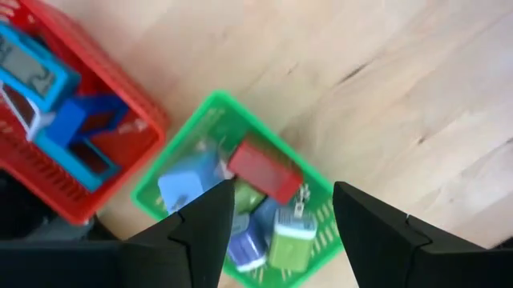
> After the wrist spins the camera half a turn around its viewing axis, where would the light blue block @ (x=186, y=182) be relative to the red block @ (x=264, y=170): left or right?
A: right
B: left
A
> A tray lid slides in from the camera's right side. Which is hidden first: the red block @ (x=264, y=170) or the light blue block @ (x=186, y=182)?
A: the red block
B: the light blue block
A
